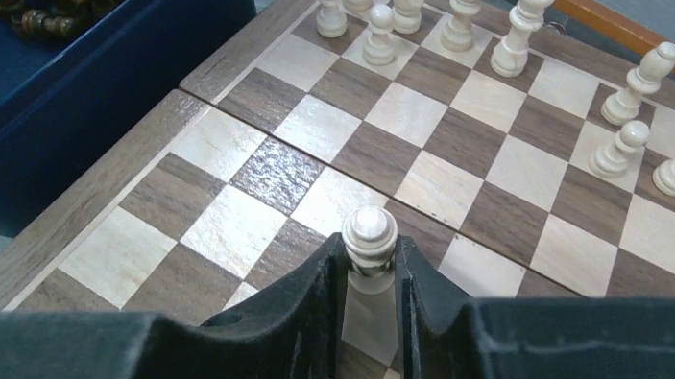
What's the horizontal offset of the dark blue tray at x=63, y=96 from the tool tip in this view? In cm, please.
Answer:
It's 11.9 cm left.
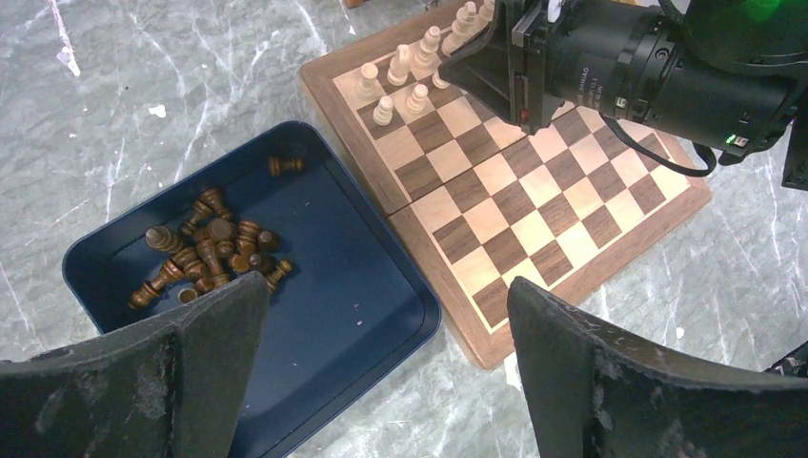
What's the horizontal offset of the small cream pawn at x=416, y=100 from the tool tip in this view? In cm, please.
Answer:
It's 1.5 cm right.
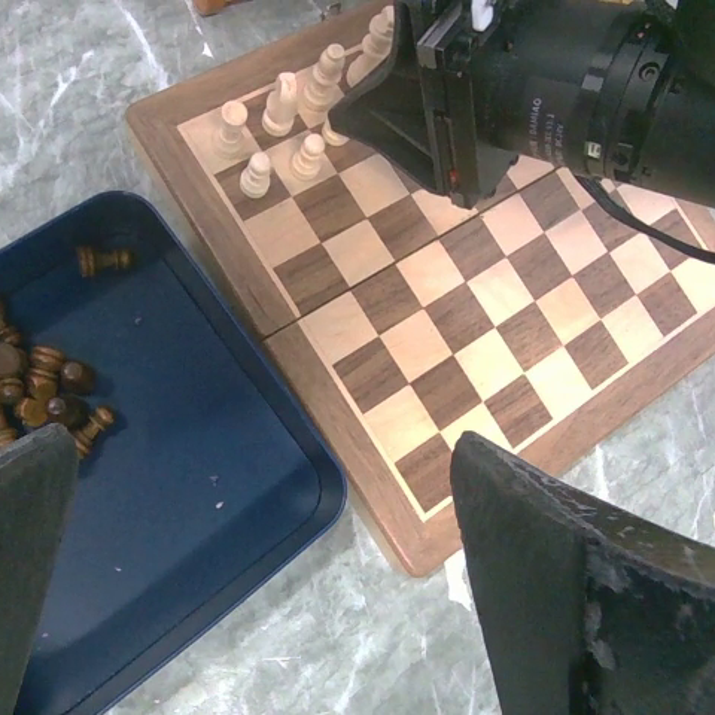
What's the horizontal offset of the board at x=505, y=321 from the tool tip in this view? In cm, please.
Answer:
It's 12.6 cm right.
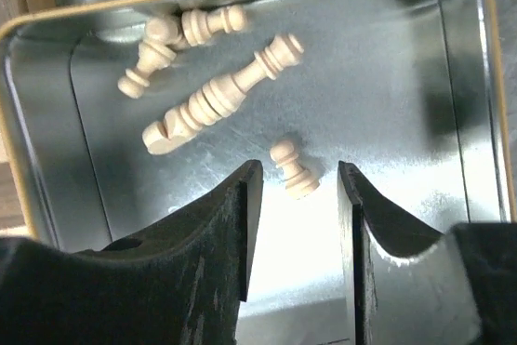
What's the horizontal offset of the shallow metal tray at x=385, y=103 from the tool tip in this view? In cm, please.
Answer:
It's 4.1 cm right.
